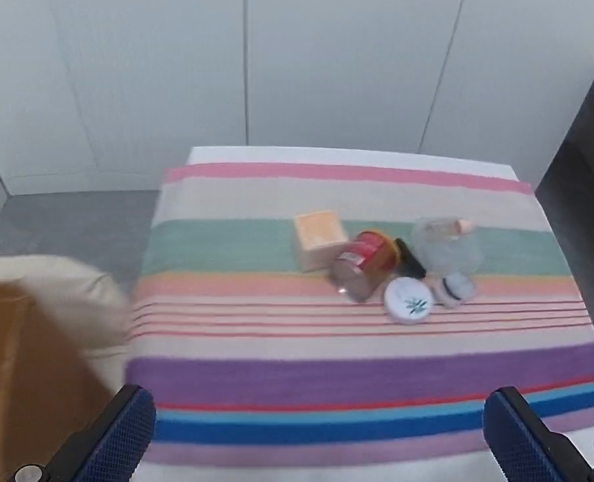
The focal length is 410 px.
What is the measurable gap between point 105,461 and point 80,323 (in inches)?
14.40

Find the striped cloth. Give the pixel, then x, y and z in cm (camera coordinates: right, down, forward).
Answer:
[321,378], at (2.4, 13.6, 38.4)

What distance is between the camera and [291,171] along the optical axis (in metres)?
0.583

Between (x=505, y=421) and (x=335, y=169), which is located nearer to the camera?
(x=505, y=421)

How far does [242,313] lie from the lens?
1.407ft

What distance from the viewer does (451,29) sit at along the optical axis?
785 mm

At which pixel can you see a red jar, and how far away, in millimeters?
[364,259], 417 millimeters

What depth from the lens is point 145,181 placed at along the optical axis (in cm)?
116.2

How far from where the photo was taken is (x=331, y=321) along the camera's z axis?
42.7 centimetres

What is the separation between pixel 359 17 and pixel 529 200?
52.8cm

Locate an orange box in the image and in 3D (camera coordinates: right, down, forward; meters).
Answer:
(319, 240), at (0.025, -0.001, 0.445)

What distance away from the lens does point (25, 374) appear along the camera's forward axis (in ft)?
0.704

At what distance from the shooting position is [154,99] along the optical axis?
950mm

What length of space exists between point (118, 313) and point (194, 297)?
89 millimetres

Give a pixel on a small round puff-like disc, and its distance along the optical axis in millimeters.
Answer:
[454, 287], 449 millimeters

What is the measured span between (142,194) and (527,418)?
1.235 meters

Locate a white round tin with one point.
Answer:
(408, 300)

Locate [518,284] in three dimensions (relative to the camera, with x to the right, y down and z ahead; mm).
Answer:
(289, 53, 471)

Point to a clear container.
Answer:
[446, 243]

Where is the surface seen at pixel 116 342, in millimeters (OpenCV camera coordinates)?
(-207, 112, 419)

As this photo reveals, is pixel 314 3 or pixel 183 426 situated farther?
pixel 314 3

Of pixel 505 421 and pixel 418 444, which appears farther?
pixel 418 444

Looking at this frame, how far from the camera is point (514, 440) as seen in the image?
0.082 meters
